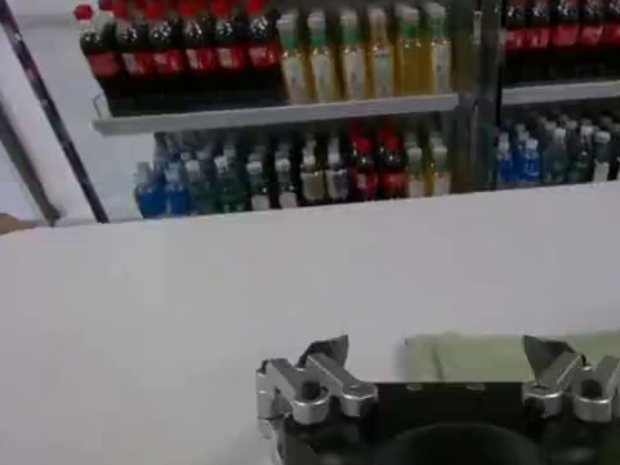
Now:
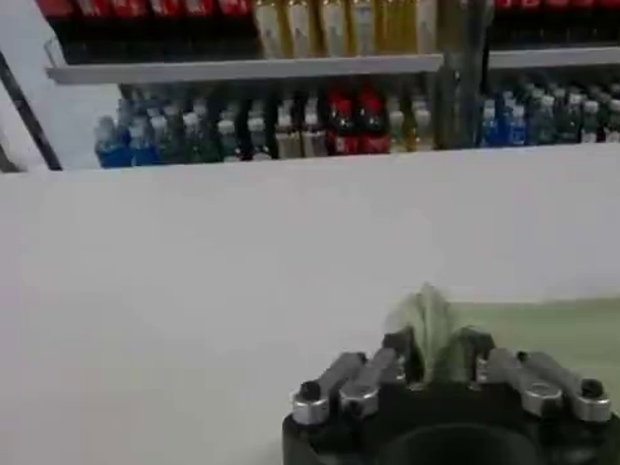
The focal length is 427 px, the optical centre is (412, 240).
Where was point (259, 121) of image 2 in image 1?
[285, 162]
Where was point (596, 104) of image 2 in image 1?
[607, 135]
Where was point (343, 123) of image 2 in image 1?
[364, 160]
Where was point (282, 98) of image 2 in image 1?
[305, 139]
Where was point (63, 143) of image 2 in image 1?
[105, 187]
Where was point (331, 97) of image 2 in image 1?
[352, 137]
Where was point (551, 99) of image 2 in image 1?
[563, 131]
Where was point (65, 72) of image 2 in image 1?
[110, 124]
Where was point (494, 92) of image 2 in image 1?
[507, 126]
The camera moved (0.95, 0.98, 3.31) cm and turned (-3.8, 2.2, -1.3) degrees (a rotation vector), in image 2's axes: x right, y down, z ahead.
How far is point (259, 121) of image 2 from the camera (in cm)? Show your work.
Match in image 1: (285, 162)
Lens distortion: small
Without the rotation = (285, 162) rotated by (3.8, -2.2, 1.3) degrees = (267, 128)
Shift in x = 267 - 259 = 8 px, too small to triangulate
Depth ≈ 108.2 cm
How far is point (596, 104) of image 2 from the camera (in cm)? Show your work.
Match in image 1: (607, 135)
Lens distortion: small
Without the rotation = (607, 135) rotated by (3.8, -2.2, 1.3) degrees = (593, 111)
Shift in y = 111 - 104 = 7 px, too small to triangulate
Depth ≈ 118.2 cm
